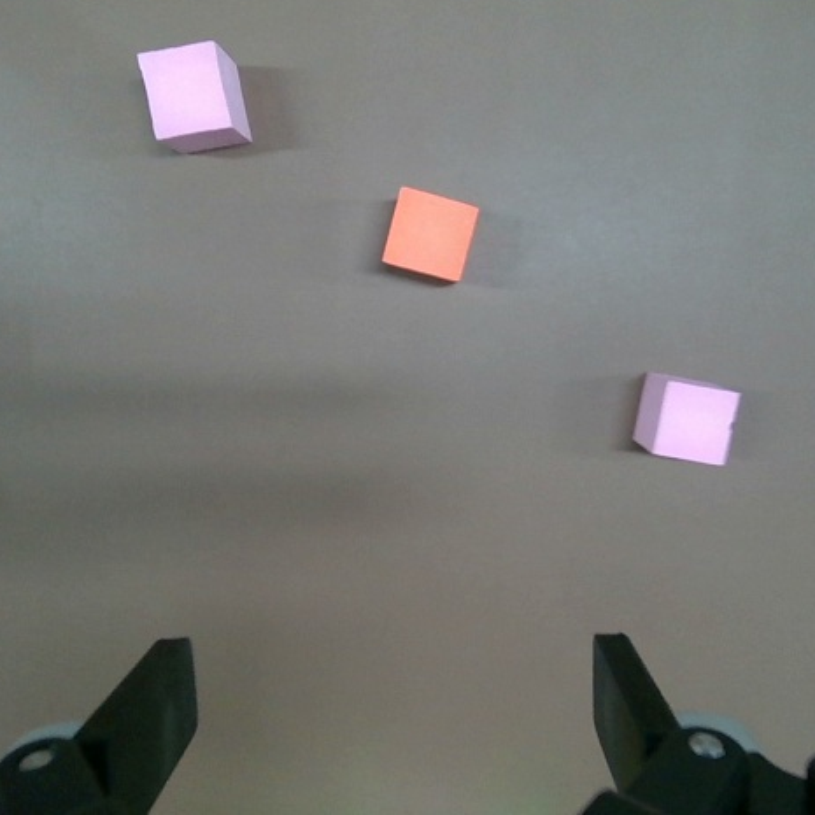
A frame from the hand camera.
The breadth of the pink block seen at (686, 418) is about 78 millimetres.
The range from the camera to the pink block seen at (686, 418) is 545 millimetres.
